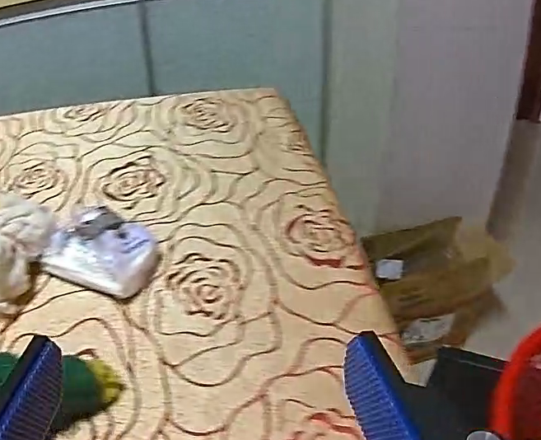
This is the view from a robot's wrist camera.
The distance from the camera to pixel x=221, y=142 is 48 cm.
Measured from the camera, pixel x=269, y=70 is 105 cm away.
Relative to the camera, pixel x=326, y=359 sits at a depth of 28 cm.
